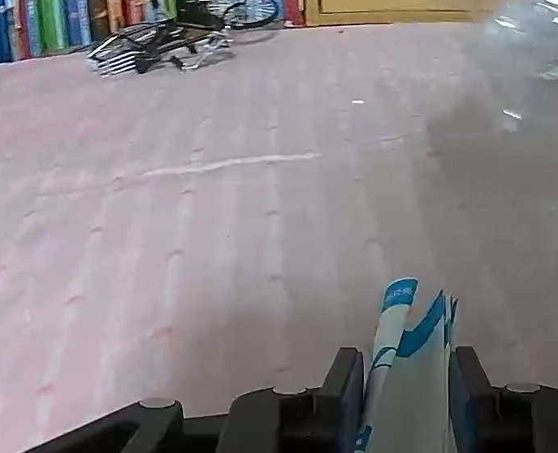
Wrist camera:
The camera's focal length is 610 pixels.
From the viewpoint of this photo, the point at [250, 27] is 55.7 cm away.
The z-distance from the camera to the point at [80, 131] is 40.7 cm.
Between the point at [521, 170] and the point at [348, 252], the one closer to the camera is the point at [348, 252].
The distance from the camera to the point at [442, 37] is 52.1 cm.
Checking the point at [433, 228] against the point at [344, 338], the one with less depth is the point at [344, 338].
